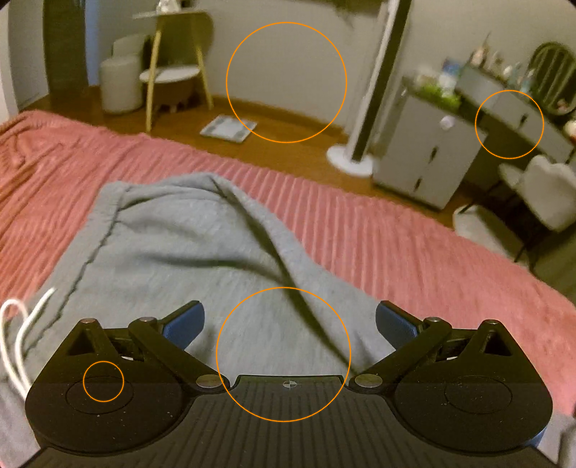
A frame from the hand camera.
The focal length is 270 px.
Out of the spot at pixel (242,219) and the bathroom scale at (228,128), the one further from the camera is the bathroom scale at (228,128).
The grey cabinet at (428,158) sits 104.1 cm from the camera.
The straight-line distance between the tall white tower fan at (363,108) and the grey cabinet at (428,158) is 38.5 cm.
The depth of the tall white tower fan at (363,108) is 114.1 cm.
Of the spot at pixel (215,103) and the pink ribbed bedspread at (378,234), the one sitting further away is the spot at pixel (215,103).
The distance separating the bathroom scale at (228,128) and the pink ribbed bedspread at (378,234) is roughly 129.2 cm.
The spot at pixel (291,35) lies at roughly 116.7 cm from the camera.
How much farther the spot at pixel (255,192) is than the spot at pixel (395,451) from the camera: 26.5 cm.
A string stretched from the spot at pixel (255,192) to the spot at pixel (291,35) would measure 136.8 cm.
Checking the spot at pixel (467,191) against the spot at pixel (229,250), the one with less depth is the spot at pixel (229,250).
